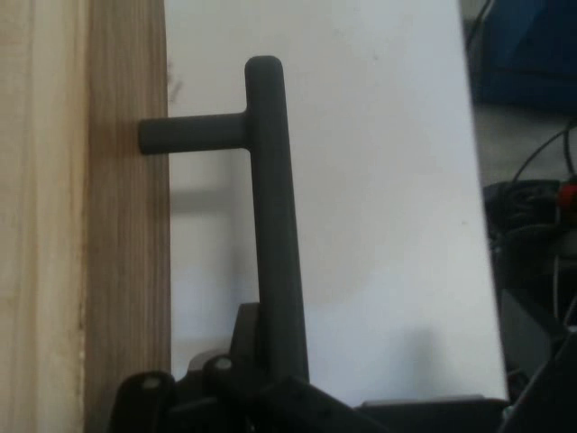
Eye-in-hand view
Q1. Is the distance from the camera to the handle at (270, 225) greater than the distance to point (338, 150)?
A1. no

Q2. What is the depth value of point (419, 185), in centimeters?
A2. about 27.1 cm

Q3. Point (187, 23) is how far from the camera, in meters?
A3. about 0.297 m

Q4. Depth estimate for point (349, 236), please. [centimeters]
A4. about 26.6 cm

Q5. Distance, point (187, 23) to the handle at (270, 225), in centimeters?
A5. about 17.5 cm

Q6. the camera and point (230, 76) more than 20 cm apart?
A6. yes

